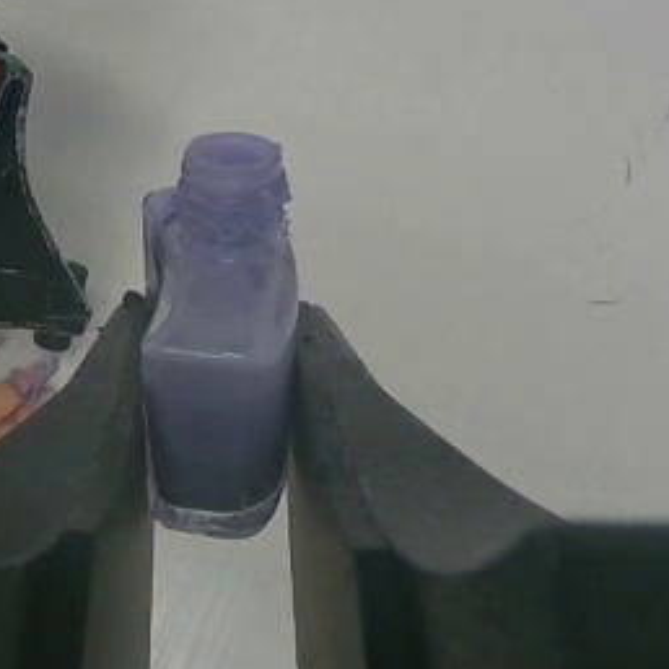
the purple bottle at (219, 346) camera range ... 11.8 centimeters.
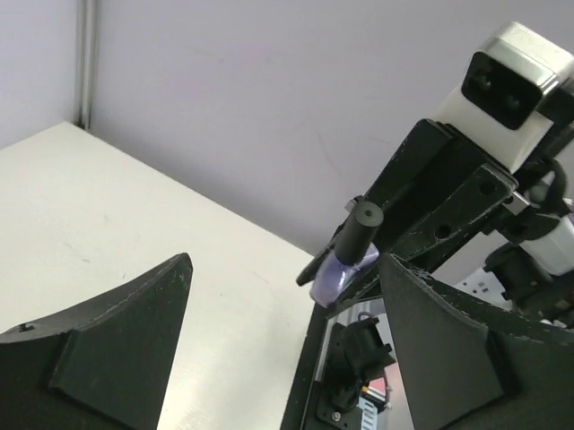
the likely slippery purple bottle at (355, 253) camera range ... 17.2 centimeters.
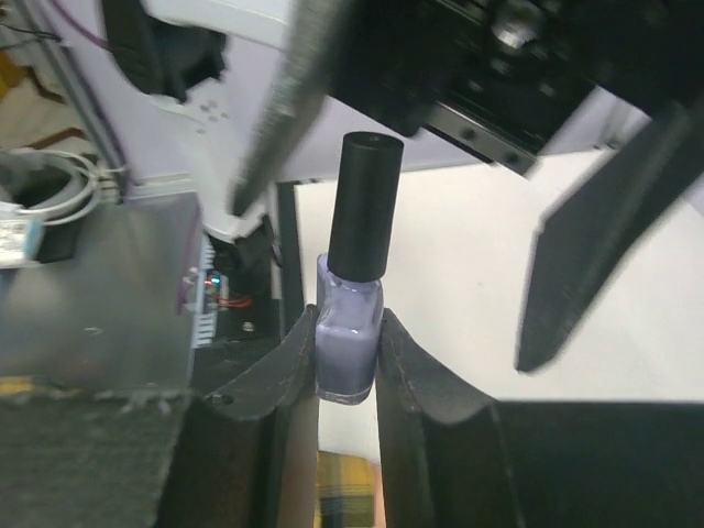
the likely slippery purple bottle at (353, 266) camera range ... 10.9 centimeters.
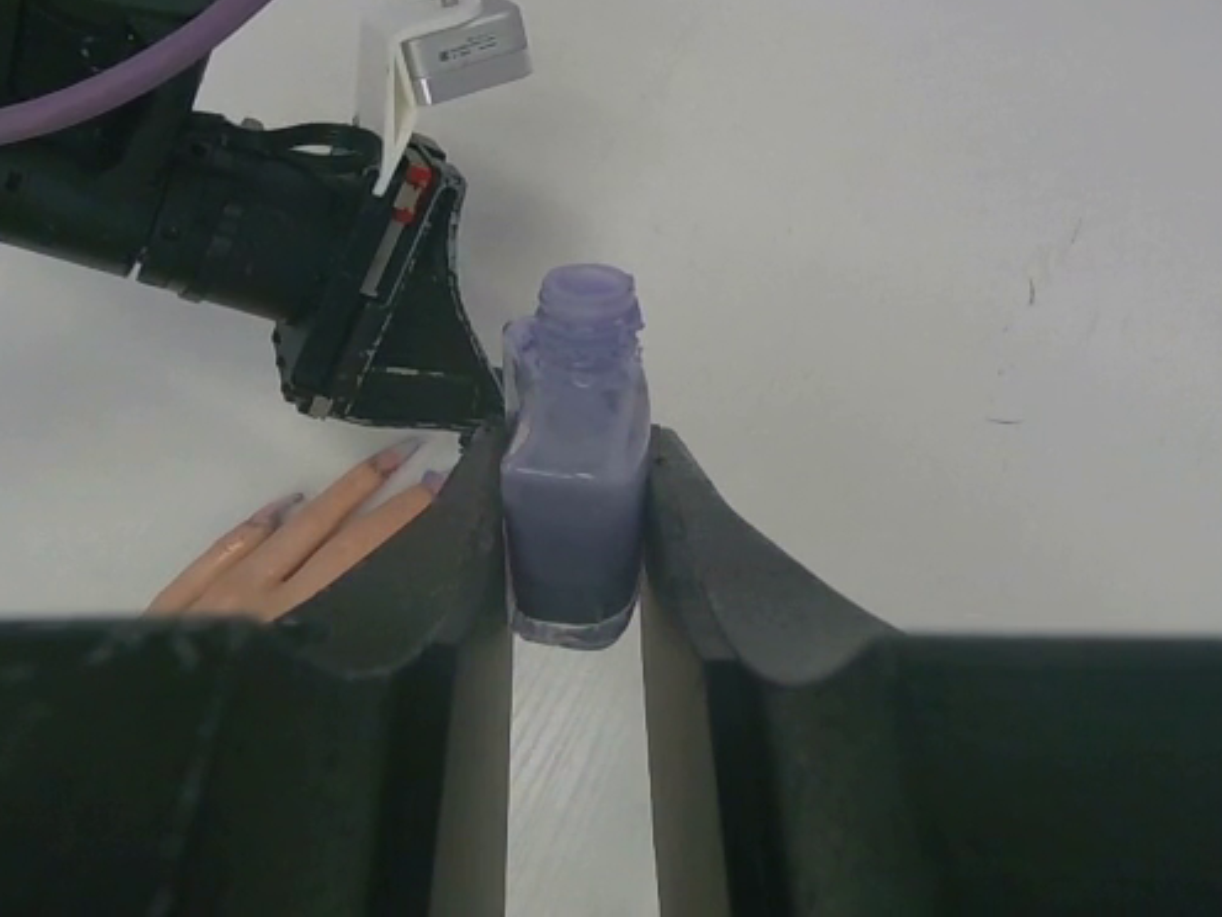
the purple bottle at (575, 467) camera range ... 11.9 centimeters.
